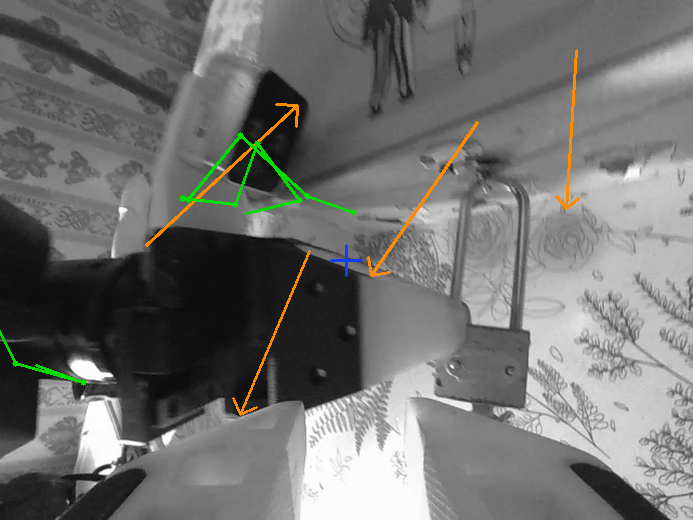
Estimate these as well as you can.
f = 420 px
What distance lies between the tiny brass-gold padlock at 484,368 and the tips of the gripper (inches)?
2.5 inches

